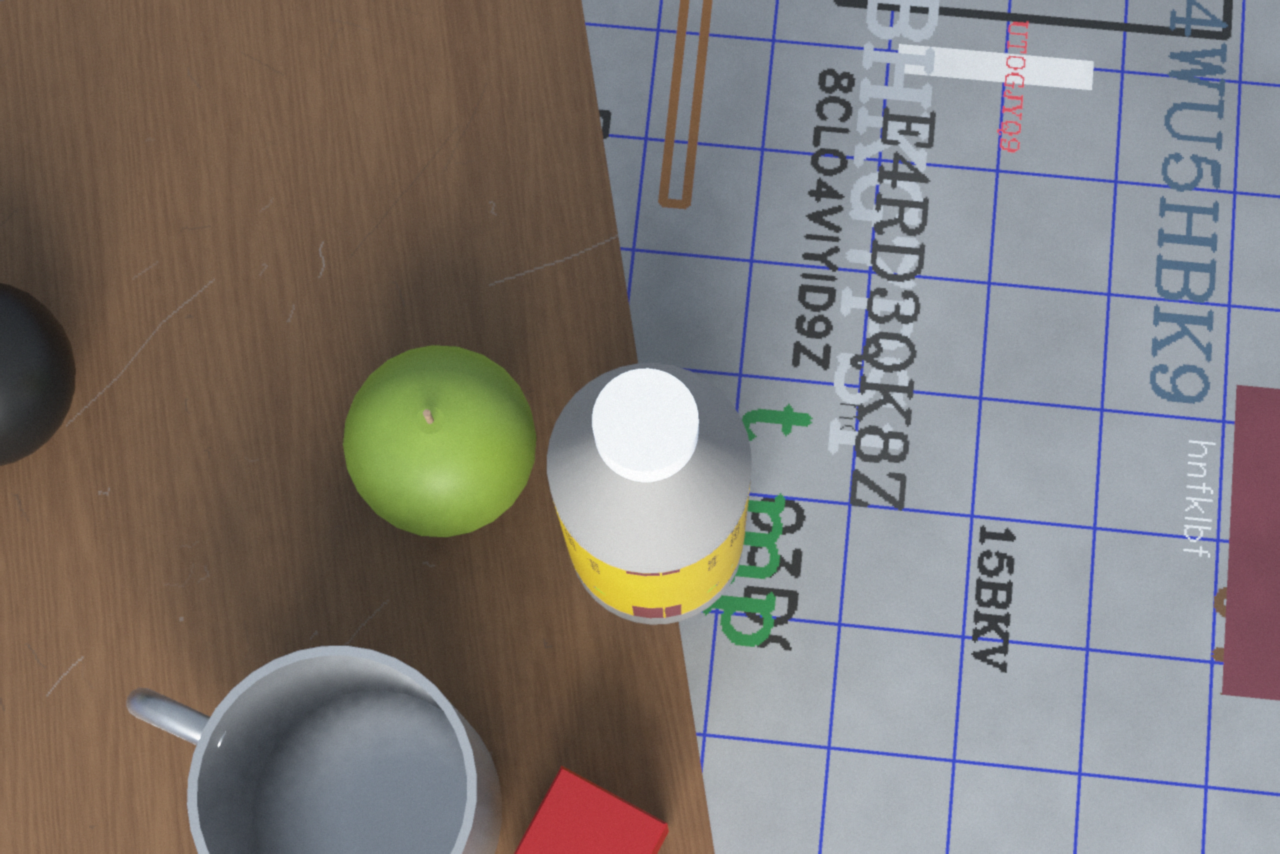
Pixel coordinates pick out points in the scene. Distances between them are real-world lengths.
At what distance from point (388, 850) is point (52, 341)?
0.694 feet

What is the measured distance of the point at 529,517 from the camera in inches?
32.25

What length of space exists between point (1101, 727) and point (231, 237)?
1.190ft

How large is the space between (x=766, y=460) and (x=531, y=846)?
16.8 cm

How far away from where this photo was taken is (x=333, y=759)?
2.614 feet

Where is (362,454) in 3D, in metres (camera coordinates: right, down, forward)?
(-0.094, 0.009, 0.773)

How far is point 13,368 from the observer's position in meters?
0.775

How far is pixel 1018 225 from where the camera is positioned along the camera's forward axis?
0.841m

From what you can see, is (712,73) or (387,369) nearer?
(387,369)

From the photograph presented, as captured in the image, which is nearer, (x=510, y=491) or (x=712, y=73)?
(x=510, y=491)

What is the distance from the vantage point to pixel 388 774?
795 mm

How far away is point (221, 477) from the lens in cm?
82.5

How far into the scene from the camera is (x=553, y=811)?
748mm

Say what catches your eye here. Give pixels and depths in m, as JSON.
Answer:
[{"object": "mug", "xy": [333, 761], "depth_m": 0.796}]

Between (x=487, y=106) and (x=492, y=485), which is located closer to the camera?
(x=492, y=485)

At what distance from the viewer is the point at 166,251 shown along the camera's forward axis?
84.6cm

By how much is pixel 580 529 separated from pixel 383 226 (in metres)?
0.205

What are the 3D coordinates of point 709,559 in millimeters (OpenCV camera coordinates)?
(22, 42, 715)
